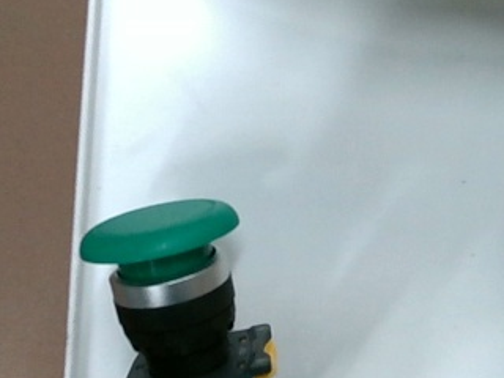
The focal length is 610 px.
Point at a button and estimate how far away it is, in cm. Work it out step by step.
Position in the image: (159, 235)
Edges: (88, 262), (238, 223)
Size in pixels = sqrt((238 - 88)^2 + (262 - 223)^2) = 155 px
Physical size: about 3.7 cm
Distance from the camera = focal length * physical size / size in pixels = 610 * 3.7 / 155 = 14.6 cm
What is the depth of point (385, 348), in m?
0.24
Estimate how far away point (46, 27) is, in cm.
26.3
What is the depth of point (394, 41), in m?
0.22
